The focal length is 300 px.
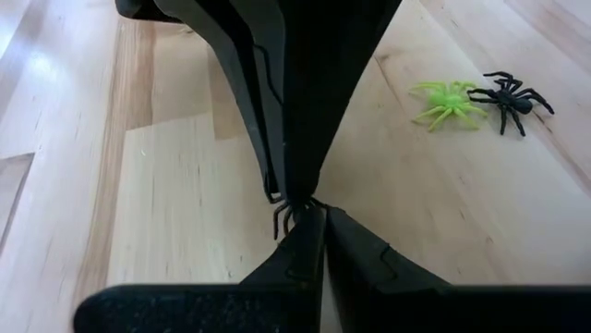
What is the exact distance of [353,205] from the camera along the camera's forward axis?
0.112 metres

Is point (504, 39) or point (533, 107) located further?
point (504, 39)

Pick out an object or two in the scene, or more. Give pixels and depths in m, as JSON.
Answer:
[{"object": "yellow-green spider", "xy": [447, 102], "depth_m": 0.132}]

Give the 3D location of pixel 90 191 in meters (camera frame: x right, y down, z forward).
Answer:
(-0.087, 0.009, 0.124)

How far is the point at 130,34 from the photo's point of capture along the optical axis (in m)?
0.183

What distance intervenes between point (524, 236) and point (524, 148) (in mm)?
38

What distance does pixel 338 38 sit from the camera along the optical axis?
0.075 metres

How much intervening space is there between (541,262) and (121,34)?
236 mm

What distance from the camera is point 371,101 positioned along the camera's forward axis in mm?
138

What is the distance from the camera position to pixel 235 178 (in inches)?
4.78

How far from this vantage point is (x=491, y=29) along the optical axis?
0.158 m

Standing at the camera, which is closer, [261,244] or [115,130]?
[261,244]

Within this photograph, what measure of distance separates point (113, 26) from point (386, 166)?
0.191m

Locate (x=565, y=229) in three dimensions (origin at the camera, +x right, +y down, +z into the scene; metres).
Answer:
(0.091, 0.021, 0.100)

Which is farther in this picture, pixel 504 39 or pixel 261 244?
pixel 504 39

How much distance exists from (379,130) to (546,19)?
0.120 m

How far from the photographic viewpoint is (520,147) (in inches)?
4.67

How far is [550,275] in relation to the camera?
0.093m
